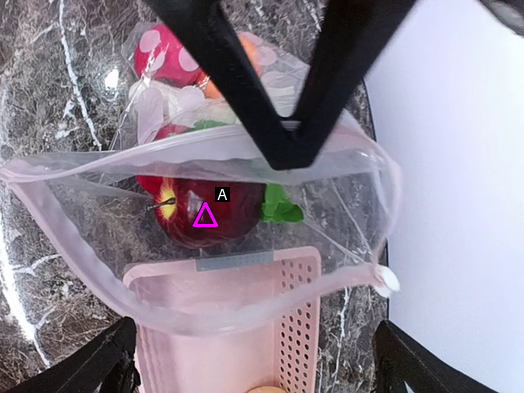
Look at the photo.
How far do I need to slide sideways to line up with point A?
Left 3.4 cm.
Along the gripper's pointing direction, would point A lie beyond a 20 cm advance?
No.
